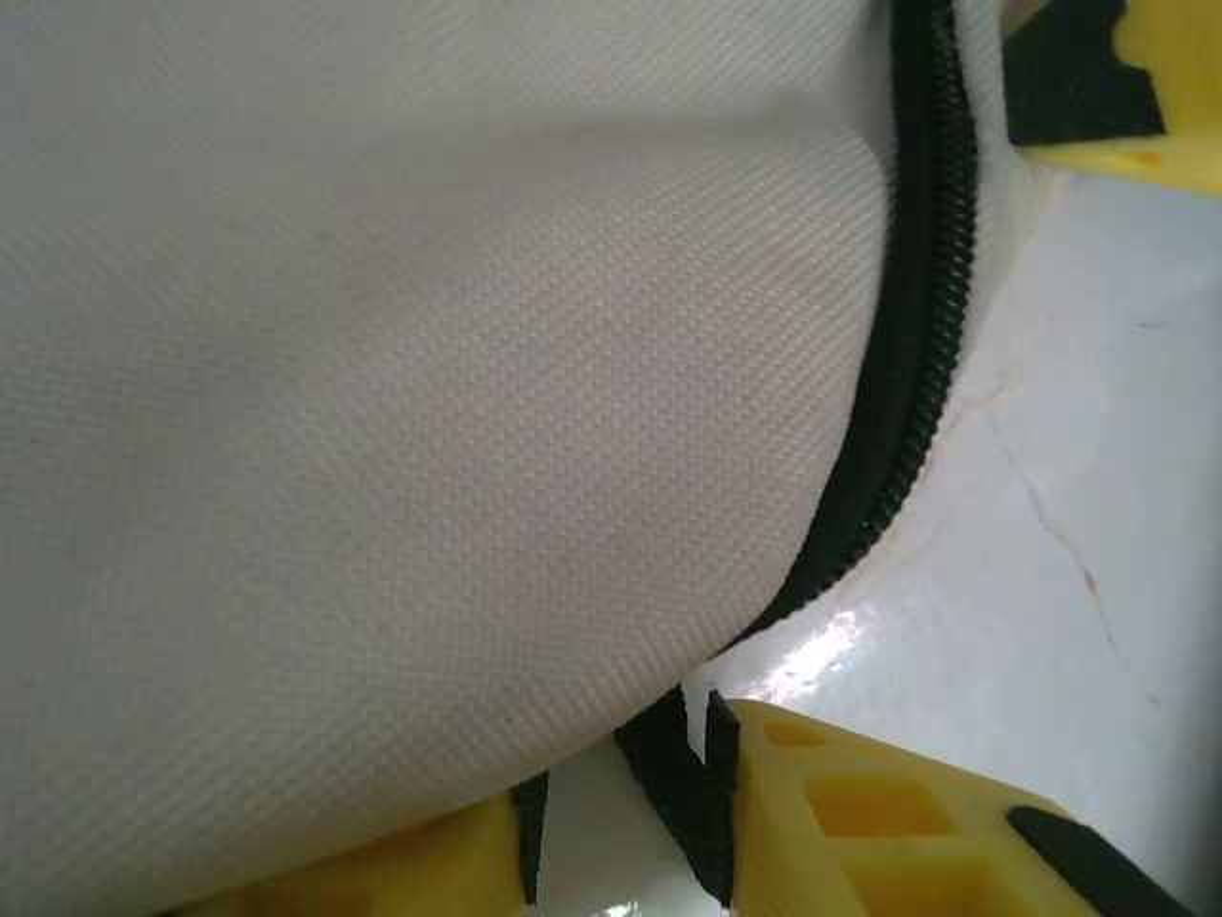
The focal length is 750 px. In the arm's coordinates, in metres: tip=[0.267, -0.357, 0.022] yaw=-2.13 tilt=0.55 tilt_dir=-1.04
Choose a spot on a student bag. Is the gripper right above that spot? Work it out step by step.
Student bag: at (382, 383)
Spot straight below the gripper: (624, 736)
Gap right in the picture ≈ -0.028 m
Gap up in the picture ≈ 0.040 m
Picture right, in the arm's axes = (cos(yaw), sin(yaw)) = (cos(-2.13), sin(-2.13)) = (-0.531, -0.848)
Picture up, in the arm's axes = (-sin(yaw), cos(yaw)) = (0.848, -0.531)
Move = gap right * picture right + gap up * picture up = -0.028 * (-0.531, -0.848) + 0.040 * (0.848, -0.531) = (0.049, 0.003) m
Goal = tip + move = (0.267, -0.357) + (0.049, 0.003) = (0.316, -0.354) m
Length of the move = sqrt(0.049^2 + 0.003^2) = 0.049 m
Lined up (within 0.02 m)? 0.049 >= 0.02, so no
